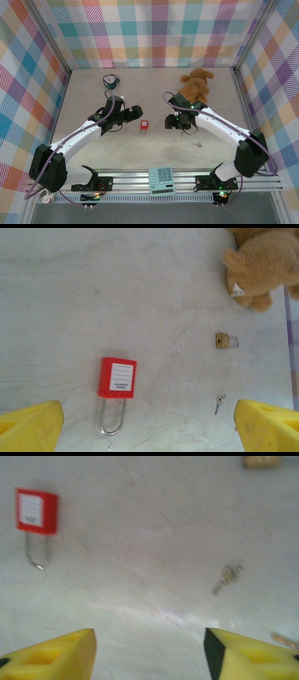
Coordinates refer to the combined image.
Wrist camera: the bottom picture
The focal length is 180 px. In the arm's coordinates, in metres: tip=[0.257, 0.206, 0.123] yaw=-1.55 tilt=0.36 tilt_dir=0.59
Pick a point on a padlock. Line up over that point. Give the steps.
Padlock: pixel (36, 510)
Where the gripper would land: (170, 584)
Gap right in the picture ≈ -0.141 m
Gap up in the picture ≈ 0.082 m
Picture right, in the arm's axes = (cos(yaw), sin(yaw)) = (cos(-1.55), sin(-1.55)) = (0.021, -1.000)
Picture up, in the arm's axes = (-sin(yaw), cos(yaw)) = (1.000, 0.021)
Move = gap right × picture right + gap up × picture up = -0.141 × (0.021, -1.000) + 0.082 × (1.000, 0.021) = (0.079, 0.143) m
Goal = tip + move = (0.257, 0.206) + (0.079, 0.143) = (0.336, 0.349) m
Distance to move = √(0.079² + 0.143²) = 0.163 m
Lined up before moving (within 0.02 m)? 0.163 ≥ 0.02, so no
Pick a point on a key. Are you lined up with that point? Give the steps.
Key: pixel (227, 578)
Where the gripper would land: (170, 584)
Gap right in the picture ≈ 0.059 m
Gap up in the picture ≈ 0.009 m
Picture right, in the arm's axes = (cos(yaw), sin(yaw)) = (cos(-1.55), sin(-1.55)) = (0.021, -1.000)
Picture up, in the arm's axes = (-sin(yaw), cos(yaw)) = (1.000, 0.021)
Move = gap right × picture right + gap up × picture up = 0.059 × (0.021, -1.000) + 0.009 × (1.000, 0.021) = (0.010, -0.059) m
Goal = tip + move = (0.257, 0.206) + (0.010, -0.059) = (0.267, 0.147) m
Distance to move = √(0.010² + (-0.059)²) = 0.060 m
Lined up (within 0.02 m)? 0.060 ≥ 0.02, so no
